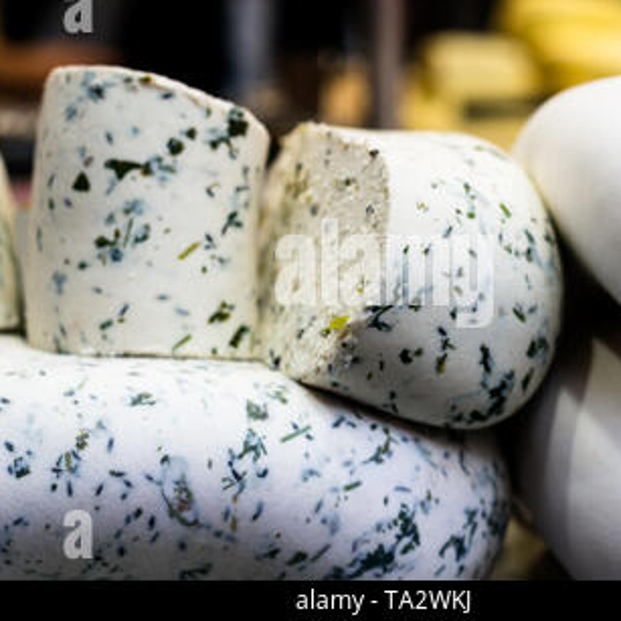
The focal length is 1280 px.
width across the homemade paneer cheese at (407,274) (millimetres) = 104
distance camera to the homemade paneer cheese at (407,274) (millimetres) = 440
